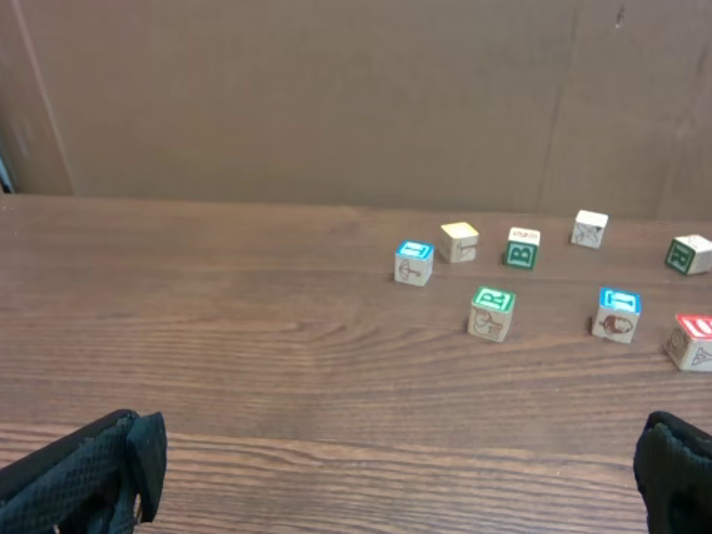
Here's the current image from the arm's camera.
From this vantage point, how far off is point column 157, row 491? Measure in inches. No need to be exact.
4 inches
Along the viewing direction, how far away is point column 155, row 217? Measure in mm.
603 millimetres
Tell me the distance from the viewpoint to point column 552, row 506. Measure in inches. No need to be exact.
10 inches
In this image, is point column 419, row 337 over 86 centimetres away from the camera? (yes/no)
no
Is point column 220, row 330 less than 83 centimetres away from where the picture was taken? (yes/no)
yes
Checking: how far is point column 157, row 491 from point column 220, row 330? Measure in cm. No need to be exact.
31 centimetres
